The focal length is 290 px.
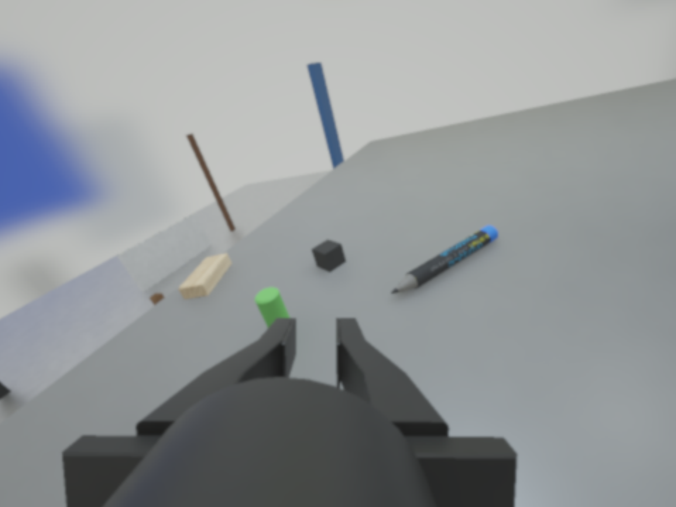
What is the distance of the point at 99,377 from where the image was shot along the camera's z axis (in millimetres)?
253

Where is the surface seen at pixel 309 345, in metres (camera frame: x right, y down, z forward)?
(-0.023, 0.072, 0.226)

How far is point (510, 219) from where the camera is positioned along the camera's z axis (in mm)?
318

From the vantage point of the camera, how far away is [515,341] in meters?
0.186

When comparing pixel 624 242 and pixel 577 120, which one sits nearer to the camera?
pixel 624 242

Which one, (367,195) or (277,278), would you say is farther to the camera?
(367,195)

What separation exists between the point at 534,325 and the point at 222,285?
0.312 metres

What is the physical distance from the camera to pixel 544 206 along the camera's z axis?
32.4 cm

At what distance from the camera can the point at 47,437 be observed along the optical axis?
20.8 centimetres

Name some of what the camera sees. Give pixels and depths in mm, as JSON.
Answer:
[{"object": "marker", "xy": [446, 259], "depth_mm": 259}, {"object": "cube", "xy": [329, 254], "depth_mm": 307}, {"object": "block", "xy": [205, 277], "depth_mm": 339}, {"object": "cylinder", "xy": [271, 305], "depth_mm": 217}]

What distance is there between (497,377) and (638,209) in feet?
0.802

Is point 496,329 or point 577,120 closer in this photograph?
point 496,329

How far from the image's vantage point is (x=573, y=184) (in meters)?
0.354

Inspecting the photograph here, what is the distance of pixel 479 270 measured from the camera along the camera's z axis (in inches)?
10.07

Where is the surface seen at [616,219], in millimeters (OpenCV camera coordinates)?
(254, -31, 272)

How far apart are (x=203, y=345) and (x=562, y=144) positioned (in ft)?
1.975

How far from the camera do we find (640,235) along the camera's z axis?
24.5 centimetres

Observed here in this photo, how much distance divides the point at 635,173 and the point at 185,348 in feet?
1.701
